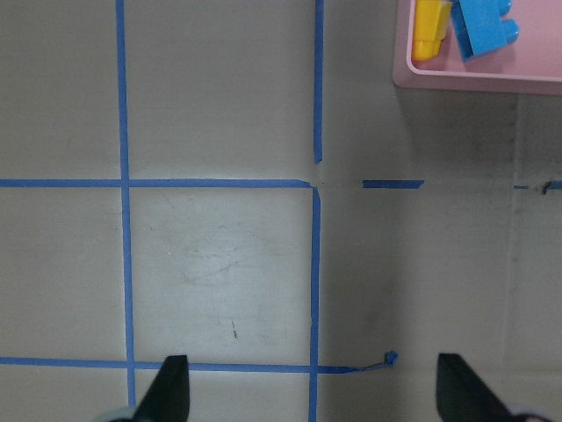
(1) How far laterally do the gripper fingers have to travel to be aligned with the yellow block?
[a] left 5.4 inches
[b] right 5.4 inches
Solution: b
(2) What distance is the yellow block from the camera at?
[a] 29.8 inches
[b] 16.6 inches
[c] 53.5 inches
Solution: b
(3) wrist view, fingers at the yellow block, up or down?
[a] down
[b] up
Solution: b
